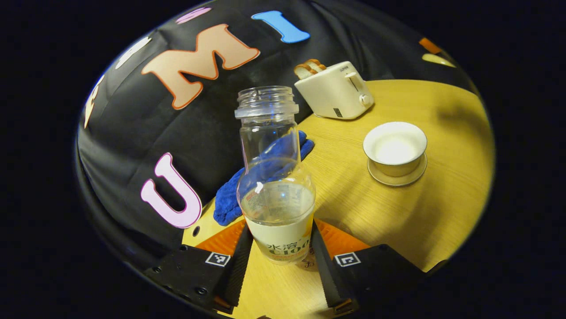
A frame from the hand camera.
range to the spot at column 335, row 73: 9.3 in
farther target (the spot at column 355, row 122, the spot at column 235, row 178): the spot at column 235, row 178
distant one of the spot at column 354, row 156, the spot at column 298, row 238: the spot at column 354, row 156
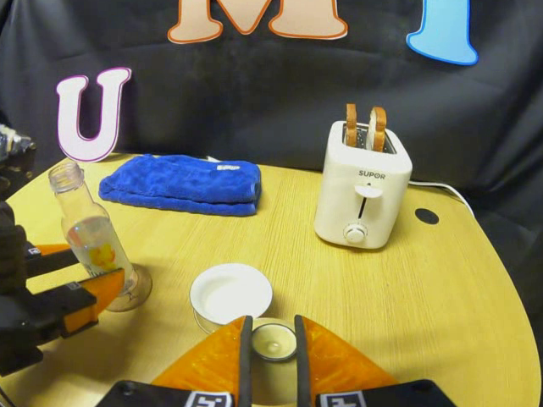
range to the spot at column 376, row 284: 13.7 in
farther target (the spot at column 159, row 351, the spot at column 332, row 229): the spot at column 332, row 229
distant one of the spot at column 370, row 230, the spot at column 293, row 41: the spot at column 293, row 41
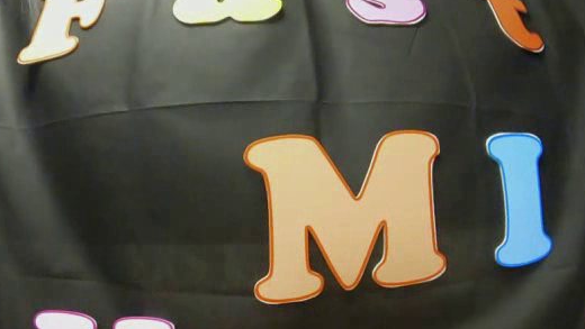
range to the spot at column 440, row 239: 23.3 in
farther target (the spot at column 277, row 3, the spot at column 153, row 227): the spot at column 277, row 3
distant one of the spot at column 304, row 228, the spot at column 128, row 53: the spot at column 128, row 53
